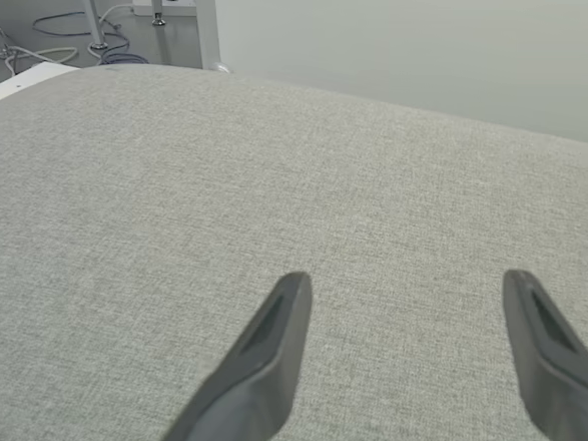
Query: How much distance separates the camera from the spot at (571, 105)?
Result: 575 mm
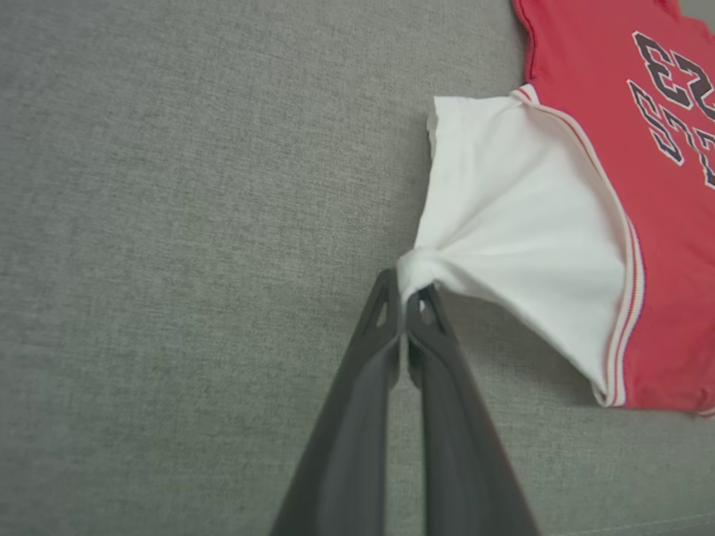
Query: How much distance separates the camera from the spot at (334, 77)?
Result: 161 mm
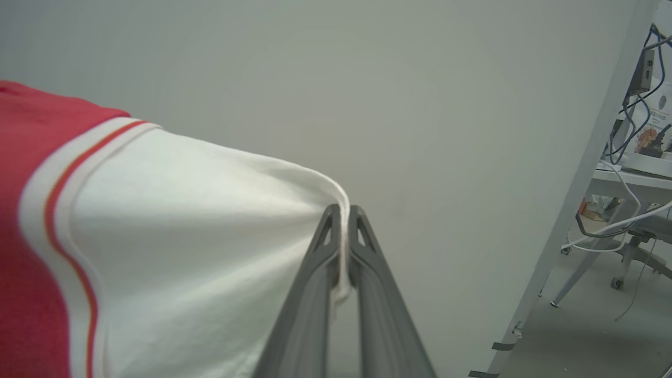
Query: How much distance separates the camera from the spot at (160, 81)?
Result: 424 mm
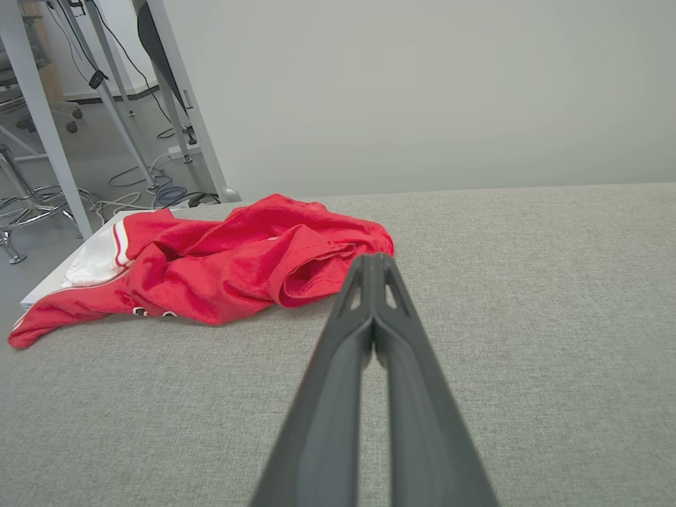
Query: How much distance separates the camera from the spot at (432, 307)?
Result: 283 mm
